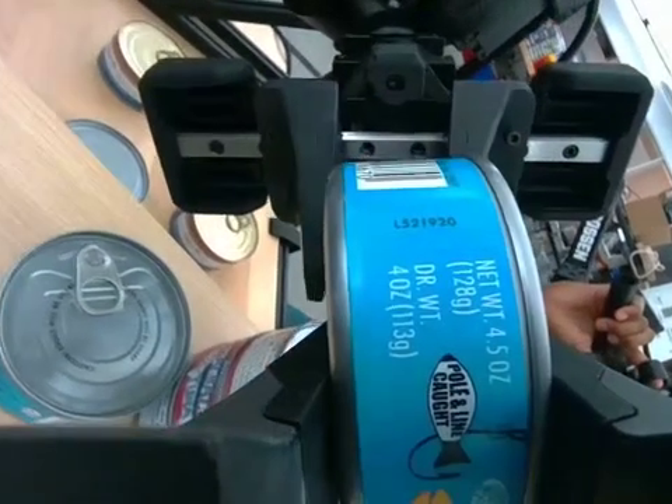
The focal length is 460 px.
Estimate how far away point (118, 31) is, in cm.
45.1
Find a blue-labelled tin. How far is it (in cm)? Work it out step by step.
Location: (440, 345)
Edges: (330, 336), (545, 328)
Size in the image = √((545 − 330)² + (336 − 328)²) = 215 px
True size ≈ 3.4 cm
Depth = focal length × true size / size in the image = 460 × 3.4 / 215 = 7.3 cm
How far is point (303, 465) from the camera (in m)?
0.062
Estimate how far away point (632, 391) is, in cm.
6.6
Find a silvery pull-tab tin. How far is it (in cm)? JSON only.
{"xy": [79, 335], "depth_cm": 19.6}
